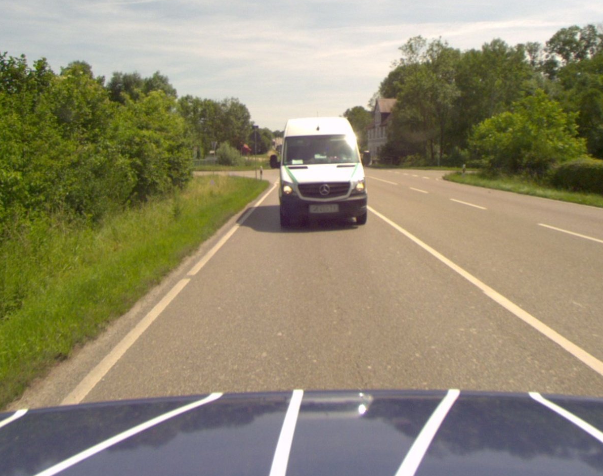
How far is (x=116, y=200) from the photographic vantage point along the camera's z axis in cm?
1320

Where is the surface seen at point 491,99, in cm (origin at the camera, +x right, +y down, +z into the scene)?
(2268, -1657, 5305)

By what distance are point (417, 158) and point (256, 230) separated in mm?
48964

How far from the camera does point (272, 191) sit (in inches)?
879

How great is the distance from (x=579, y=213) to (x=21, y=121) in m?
14.8

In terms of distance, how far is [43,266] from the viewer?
786cm

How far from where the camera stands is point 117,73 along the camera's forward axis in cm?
6649

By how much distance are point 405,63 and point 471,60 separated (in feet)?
25.4

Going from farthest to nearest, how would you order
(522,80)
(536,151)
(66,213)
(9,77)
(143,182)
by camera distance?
(522,80), (536,151), (143,182), (66,213), (9,77)

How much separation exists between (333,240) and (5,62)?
830 centimetres

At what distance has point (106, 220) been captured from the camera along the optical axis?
12169mm

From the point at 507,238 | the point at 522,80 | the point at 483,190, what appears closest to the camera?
the point at 507,238

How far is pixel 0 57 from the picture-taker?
959 centimetres

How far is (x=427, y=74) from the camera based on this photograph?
60.9 m

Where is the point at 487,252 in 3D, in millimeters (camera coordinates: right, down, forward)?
(3110, 212, 7889)

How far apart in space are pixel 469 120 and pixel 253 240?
1908 inches

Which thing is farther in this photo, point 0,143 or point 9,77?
point 9,77

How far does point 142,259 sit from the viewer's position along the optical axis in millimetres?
7283

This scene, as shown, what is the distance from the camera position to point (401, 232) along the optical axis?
10005mm

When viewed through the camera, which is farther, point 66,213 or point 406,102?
point 406,102

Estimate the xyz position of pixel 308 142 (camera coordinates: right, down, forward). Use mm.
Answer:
(182, -2430, 11424)

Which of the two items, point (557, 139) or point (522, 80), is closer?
point (557, 139)

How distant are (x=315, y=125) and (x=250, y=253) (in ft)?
16.1
